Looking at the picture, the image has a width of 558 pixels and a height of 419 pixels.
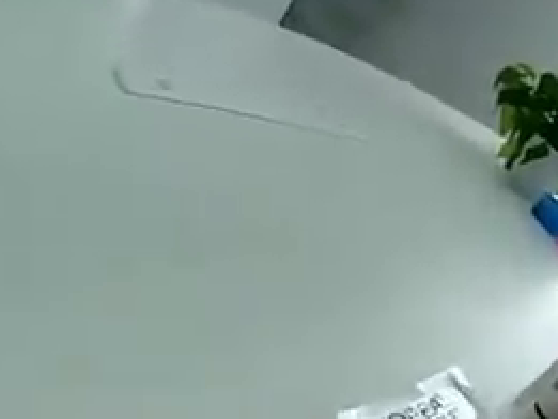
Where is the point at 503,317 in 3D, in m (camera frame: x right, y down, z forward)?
(0.195, 0.085, 0.349)

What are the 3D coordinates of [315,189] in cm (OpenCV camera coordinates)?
(2.8, -1.6, 35.6)

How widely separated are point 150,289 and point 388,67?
10.104ft

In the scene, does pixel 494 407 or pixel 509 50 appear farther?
pixel 509 50

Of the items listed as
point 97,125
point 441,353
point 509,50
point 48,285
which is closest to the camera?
point 48,285

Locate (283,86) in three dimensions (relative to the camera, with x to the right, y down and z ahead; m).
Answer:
(0.007, -0.157, 0.565)

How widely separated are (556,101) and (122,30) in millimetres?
836

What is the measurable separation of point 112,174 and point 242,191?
89 millimetres

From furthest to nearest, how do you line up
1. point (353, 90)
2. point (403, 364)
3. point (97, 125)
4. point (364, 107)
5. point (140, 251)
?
1. point (353, 90)
2. point (364, 107)
3. point (97, 125)
4. point (403, 364)
5. point (140, 251)

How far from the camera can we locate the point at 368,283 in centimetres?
28.2

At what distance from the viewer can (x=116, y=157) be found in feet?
0.874

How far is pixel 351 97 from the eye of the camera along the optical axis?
2.346ft

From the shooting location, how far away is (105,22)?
1.624ft

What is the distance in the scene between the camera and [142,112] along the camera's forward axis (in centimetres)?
33.2

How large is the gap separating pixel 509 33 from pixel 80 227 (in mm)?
2824

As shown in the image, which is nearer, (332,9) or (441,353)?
(441,353)

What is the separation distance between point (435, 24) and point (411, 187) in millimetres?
2680

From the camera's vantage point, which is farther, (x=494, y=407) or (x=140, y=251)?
(x=494, y=407)

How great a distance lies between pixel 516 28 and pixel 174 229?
9.133 feet

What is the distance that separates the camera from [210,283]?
215mm

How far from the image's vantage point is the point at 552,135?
824 mm

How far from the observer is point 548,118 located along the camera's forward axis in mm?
831

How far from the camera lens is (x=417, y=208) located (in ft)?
1.453
